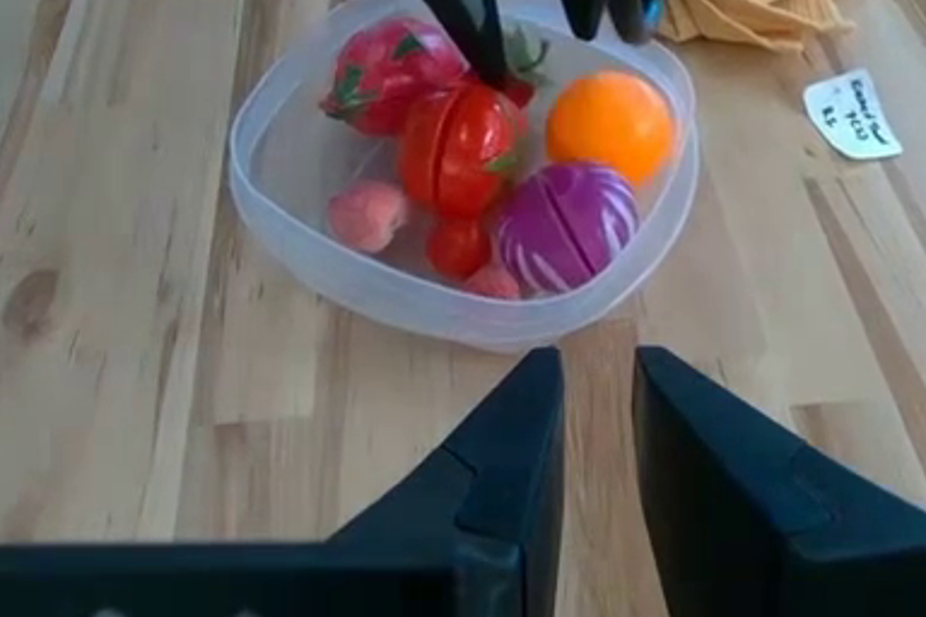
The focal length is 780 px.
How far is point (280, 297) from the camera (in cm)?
31.5
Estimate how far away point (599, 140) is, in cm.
32.6
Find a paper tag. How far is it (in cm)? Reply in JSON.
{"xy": [842, 102], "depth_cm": 41.1}
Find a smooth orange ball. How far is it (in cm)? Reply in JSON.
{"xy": [611, 119], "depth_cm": 32.5}
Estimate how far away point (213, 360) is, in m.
0.30
